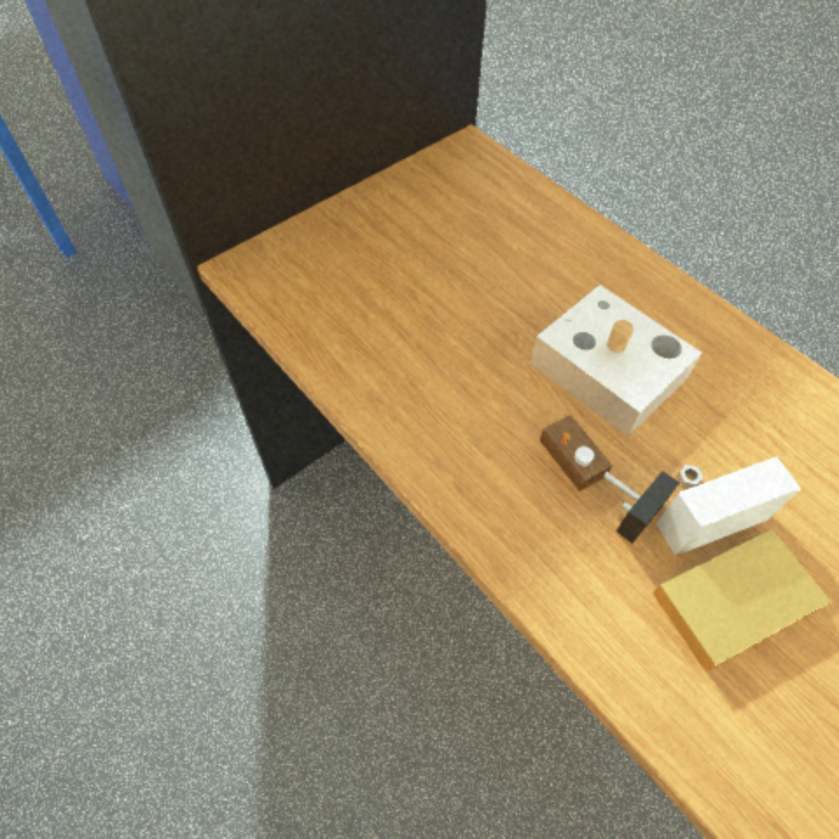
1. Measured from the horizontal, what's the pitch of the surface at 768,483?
0°
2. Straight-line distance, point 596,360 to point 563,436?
12.2 cm
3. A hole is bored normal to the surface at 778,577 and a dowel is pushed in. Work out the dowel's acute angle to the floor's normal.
0°
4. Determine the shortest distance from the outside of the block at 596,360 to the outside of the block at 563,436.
4.7 cm
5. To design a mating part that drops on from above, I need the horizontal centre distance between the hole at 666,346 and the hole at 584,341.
11.0 cm
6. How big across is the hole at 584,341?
3.2 cm
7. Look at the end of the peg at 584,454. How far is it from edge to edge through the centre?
2.2 cm
